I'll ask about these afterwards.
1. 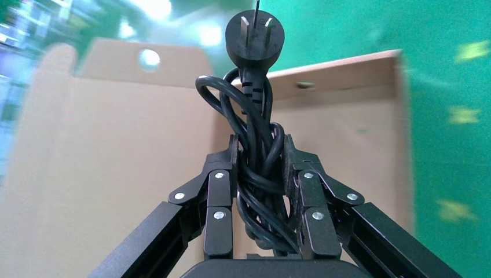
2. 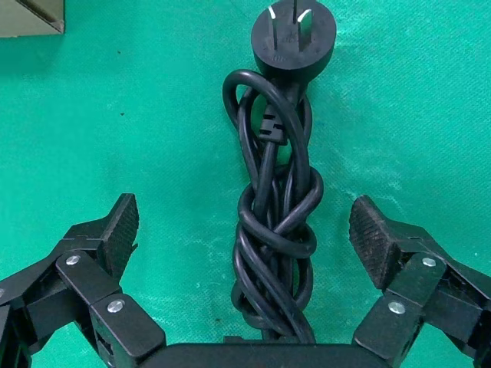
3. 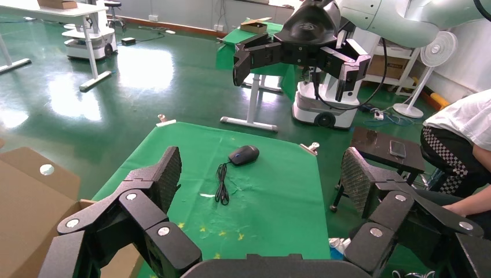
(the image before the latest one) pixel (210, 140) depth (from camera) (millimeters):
177
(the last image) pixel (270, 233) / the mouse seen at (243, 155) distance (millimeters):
272
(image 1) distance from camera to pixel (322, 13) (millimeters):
279
